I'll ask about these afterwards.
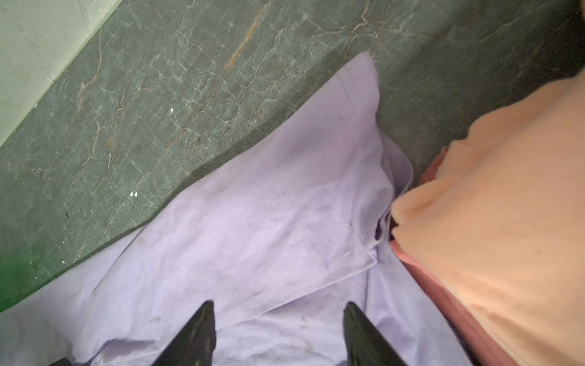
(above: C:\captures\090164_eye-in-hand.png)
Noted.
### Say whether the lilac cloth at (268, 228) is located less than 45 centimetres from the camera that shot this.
Yes.

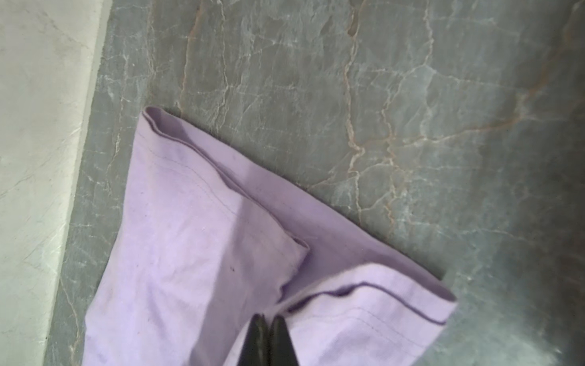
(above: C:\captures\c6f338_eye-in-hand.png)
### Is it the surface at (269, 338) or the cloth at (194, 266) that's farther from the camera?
Seen from the camera, of the surface at (269, 338) and the cloth at (194, 266) the further one is the cloth at (194, 266).

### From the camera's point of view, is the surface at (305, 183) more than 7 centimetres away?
Yes.

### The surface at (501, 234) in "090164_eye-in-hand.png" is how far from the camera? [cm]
As far as I can tell, the surface at (501, 234) in "090164_eye-in-hand.png" is 9.5 centimetres from the camera.

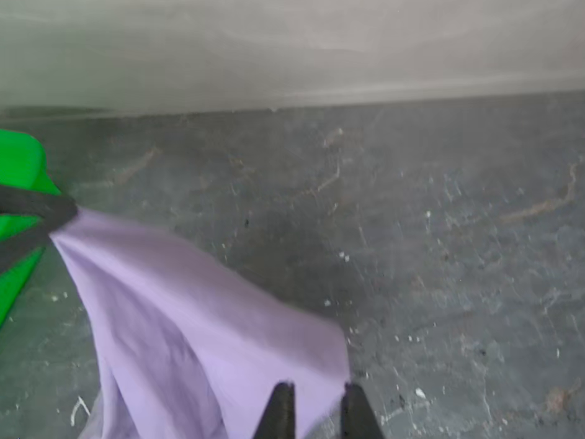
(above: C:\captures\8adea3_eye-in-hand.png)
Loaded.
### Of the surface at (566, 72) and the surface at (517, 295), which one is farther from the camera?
Depth comparison of the surface at (517, 295) and the surface at (566, 72): the farther is the surface at (566, 72).

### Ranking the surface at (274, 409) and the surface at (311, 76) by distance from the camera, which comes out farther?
Of the pair the surface at (274, 409) and the surface at (311, 76), the one farther out is the surface at (311, 76).

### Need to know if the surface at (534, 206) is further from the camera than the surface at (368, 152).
No.

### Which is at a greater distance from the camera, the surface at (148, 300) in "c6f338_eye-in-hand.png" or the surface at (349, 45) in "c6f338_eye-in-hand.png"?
Of the surface at (148, 300) in "c6f338_eye-in-hand.png" and the surface at (349, 45) in "c6f338_eye-in-hand.png", the more distant from the viewpoint is the surface at (148, 300) in "c6f338_eye-in-hand.png".

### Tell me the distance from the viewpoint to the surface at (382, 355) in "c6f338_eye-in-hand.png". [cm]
The surface at (382, 355) in "c6f338_eye-in-hand.png" appears at a camera distance of 14.3 centimetres.

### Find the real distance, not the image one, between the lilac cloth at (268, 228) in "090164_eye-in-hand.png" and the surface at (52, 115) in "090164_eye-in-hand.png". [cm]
From the lilac cloth at (268, 228) in "090164_eye-in-hand.png" to the surface at (52, 115) in "090164_eye-in-hand.png" it is 37.2 centimetres.

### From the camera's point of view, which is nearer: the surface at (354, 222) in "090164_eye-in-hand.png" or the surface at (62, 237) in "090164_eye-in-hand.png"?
Of the surface at (354, 222) in "090164_eye-in-hand.png" and the surface at (62, 237) in "090164_eye-in-hand.png", the camera is closer to the surface at (354, 222) in "090164_eye-in-hand.png".

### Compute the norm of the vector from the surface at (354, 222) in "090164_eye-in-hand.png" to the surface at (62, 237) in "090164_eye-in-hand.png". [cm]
The distance of the surface at (354, 222) in "090164_eye-in-hand.png" from the surface at (62, 237) in "090164_eye-in-hand.png" is about 40.0 centimetres.

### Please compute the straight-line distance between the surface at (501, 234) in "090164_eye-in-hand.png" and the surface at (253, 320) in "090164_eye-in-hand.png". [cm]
The surface at (501, 234) in "090164_eye-in-hand.png" and the surface at (253, 320) in "090164_eye-in-hand.png" are 20.5 centimetres apart.

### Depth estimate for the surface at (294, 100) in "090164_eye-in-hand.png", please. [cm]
The surface at (294, 100) in "090164_eye-in-hand.png" has a depth from the camera of 20.8 centimetres.

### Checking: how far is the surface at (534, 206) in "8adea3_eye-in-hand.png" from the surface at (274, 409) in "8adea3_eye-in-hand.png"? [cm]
The straight-line distance between the surface at (534, 206) in "8adea3_eye-in-hand.png" and the surface at (274, 409) in "8adea3_eye-in-hand.png" is 46.1 centimetres.

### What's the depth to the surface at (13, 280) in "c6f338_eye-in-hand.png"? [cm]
The surface at (13, 280) in "c6f338_eye-in-hand.png" is at a depth of 26.6 centimetres.

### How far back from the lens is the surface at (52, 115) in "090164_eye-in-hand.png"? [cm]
The surface at (52, 115) in "090164_eye-in-hand.png" is at a depth of 30.2 centimetres.

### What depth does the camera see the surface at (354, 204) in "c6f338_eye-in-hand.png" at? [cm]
The surface at (354, 204) in "c6f338_eye-in-hand.png" sits 14.9 centimetres from the camera.

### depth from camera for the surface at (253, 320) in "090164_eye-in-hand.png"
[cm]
The image puts the surface at (253, 320) in "090164_eye-in-hand.png" at a depth of 21.4 centimetres.

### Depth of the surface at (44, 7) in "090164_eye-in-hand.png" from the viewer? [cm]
Measured from the camera, the surface at (44, 7) in "090164_eye-in-hand.png" is 25.9 centimetres away.

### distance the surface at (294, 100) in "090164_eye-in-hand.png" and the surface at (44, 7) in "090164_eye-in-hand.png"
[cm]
The straight-line distance between the surface at (294, 100) in "090164_eye-in-hand.png" and the surface at (44, 7) in "090164_eye-in-hand.png" is 34.6 centimetres.

